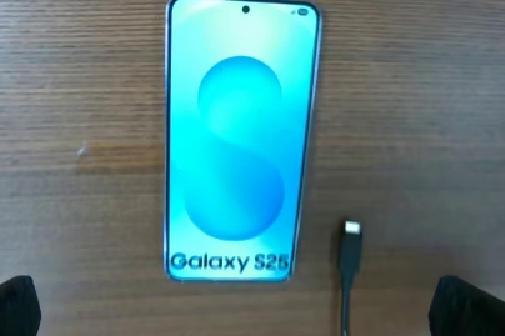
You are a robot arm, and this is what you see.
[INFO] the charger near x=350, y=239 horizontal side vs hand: Right.
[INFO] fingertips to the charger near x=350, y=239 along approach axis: 11.2 cm.
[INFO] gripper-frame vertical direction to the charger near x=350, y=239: Down.
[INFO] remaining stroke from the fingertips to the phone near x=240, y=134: 11.1 cm.
